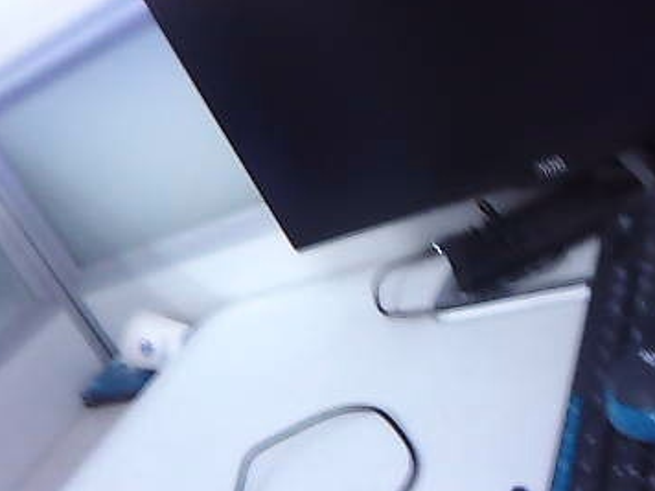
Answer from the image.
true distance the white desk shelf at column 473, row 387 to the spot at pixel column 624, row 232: 163 mm
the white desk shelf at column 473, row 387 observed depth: 626 mm
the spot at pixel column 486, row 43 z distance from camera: 618 mm
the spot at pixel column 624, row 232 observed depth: 639 mm
